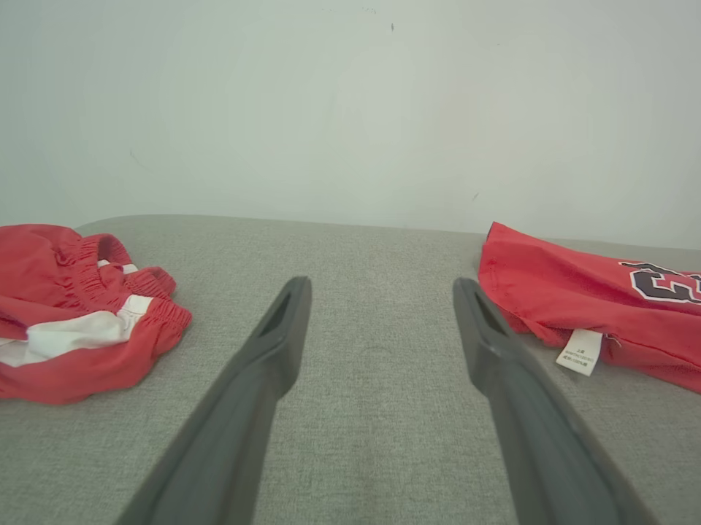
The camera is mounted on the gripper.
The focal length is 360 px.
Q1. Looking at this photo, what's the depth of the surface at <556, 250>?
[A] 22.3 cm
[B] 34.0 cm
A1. B

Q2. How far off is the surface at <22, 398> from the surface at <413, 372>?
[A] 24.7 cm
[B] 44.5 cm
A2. A

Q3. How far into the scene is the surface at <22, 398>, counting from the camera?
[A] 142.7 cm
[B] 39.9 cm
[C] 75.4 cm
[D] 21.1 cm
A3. D

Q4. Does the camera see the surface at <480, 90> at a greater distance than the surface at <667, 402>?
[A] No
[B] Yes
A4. B

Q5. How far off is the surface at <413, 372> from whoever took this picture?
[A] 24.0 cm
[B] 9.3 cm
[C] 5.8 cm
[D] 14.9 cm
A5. A

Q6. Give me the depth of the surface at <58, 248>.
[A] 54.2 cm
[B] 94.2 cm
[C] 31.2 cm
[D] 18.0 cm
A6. C

